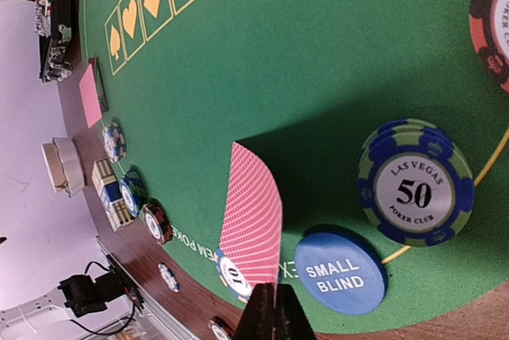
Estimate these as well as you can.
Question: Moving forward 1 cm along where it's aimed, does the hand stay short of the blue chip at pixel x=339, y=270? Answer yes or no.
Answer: Yes.

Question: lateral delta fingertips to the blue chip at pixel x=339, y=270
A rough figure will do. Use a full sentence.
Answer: The horizontal offset in the image from the tool tip to the blue chip at pixel x=339, y=270 is 3 cm right.

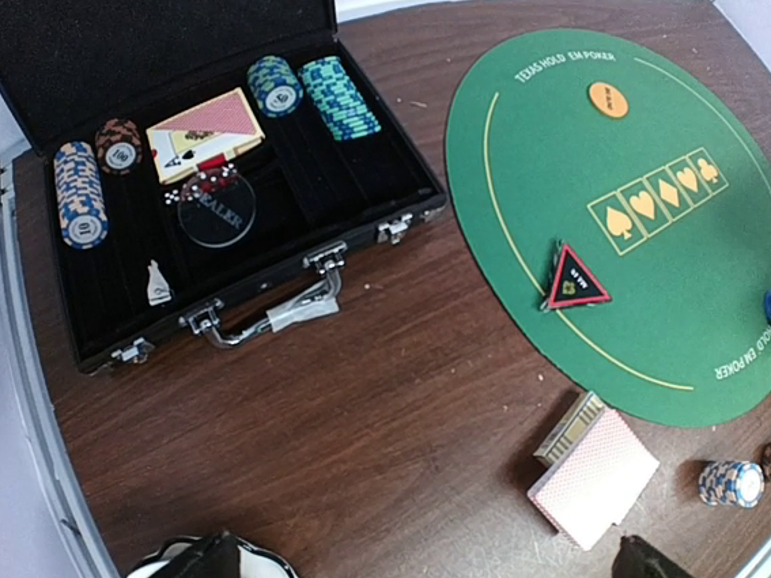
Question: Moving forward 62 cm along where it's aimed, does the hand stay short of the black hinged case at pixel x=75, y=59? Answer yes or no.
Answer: No.

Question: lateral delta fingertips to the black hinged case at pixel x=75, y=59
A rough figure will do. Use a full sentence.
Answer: The horizontal offset in the image from the tool tip to the black hinged case at pixel x=75, y=59 is 28 cm left.

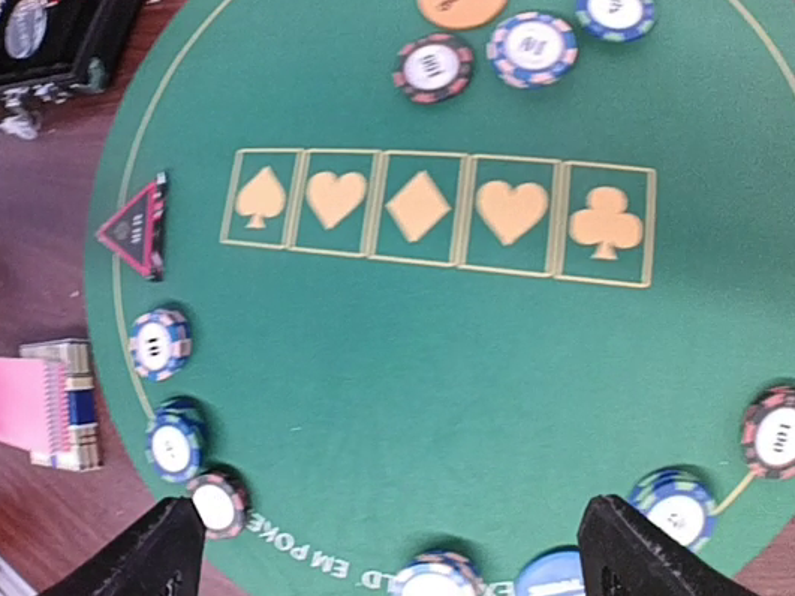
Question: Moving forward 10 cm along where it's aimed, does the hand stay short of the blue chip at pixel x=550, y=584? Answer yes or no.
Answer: No.

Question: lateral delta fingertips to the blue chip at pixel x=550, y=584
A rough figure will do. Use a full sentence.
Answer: The horizontal offset in the image from the tool tip to the blue chip at pixel x=550, y=584 is 8 cm right.

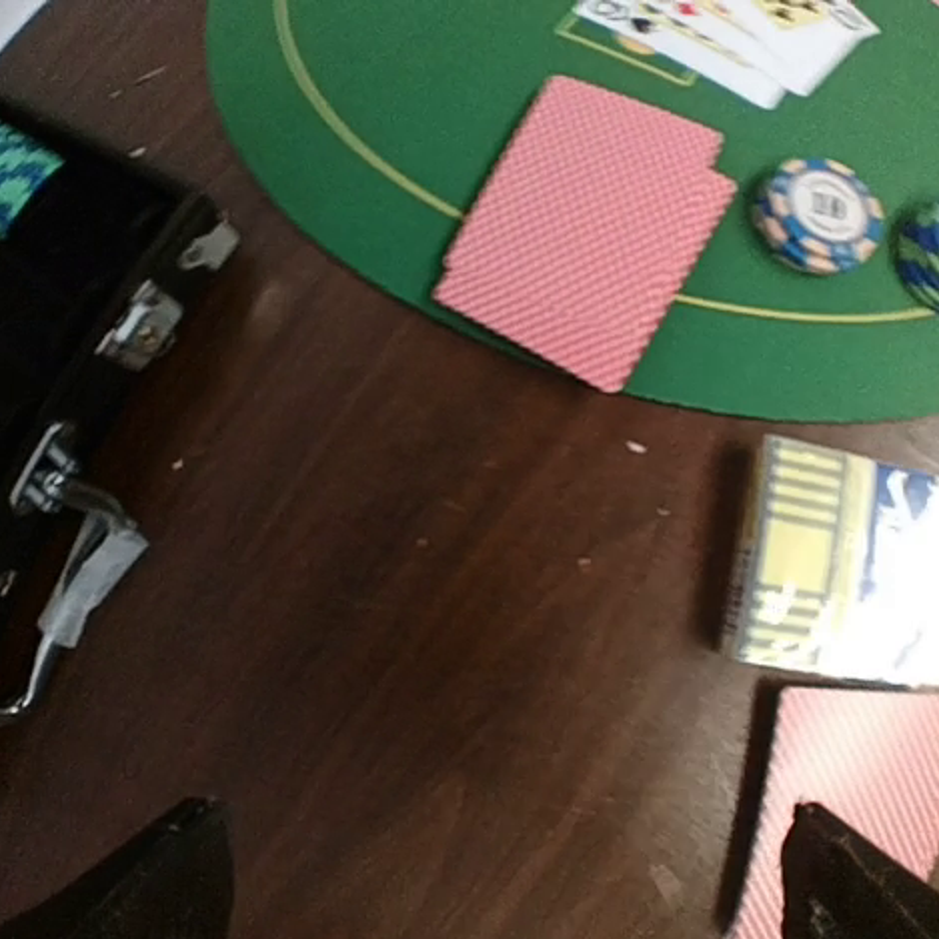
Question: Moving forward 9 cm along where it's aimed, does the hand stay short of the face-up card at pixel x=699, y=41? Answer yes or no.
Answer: Yes.

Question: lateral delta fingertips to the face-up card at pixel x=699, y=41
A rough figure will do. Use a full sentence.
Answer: The horizontal offset in the image from the tool tip to the face-up card at pixel x=699, y=41 is 8 cm right.

